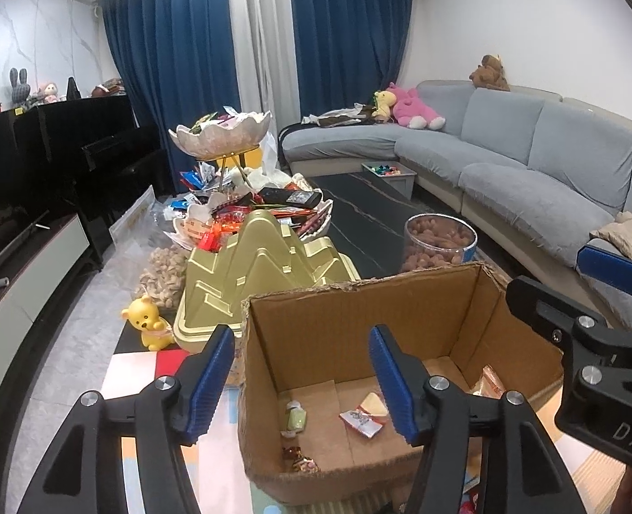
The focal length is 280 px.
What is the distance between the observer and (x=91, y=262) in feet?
4.08

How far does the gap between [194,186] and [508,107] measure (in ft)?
6.21

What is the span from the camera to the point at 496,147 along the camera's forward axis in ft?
4.66

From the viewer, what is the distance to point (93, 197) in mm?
1269

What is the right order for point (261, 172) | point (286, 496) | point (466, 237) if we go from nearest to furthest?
point (286, 496), point (466, 237), point (261, 172)

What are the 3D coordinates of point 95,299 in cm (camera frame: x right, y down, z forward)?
(-114.3, 22.2, 109.1)

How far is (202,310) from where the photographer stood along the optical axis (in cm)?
25.1

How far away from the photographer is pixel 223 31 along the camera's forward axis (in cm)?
170.6

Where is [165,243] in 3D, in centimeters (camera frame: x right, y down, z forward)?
(-27.5, -2.4, 45.2)

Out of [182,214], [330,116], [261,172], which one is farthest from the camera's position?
[330,116]

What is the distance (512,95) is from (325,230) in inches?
74.03

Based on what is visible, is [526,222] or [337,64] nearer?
[526,222]

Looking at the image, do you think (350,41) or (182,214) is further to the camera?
(350,41)

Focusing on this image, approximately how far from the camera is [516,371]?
0.636 ft

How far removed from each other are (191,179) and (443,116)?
2.08m

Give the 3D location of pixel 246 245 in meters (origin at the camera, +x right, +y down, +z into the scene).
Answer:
(-0.064, -0.011, 0.252)

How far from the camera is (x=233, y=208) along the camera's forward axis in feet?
1.61

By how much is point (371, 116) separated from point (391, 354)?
7.664 ft

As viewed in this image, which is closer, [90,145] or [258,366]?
[258,366]

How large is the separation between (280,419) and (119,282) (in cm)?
34.3

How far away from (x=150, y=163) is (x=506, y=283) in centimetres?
227.0

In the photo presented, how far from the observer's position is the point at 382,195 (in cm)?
81.0

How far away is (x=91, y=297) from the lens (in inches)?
43.32
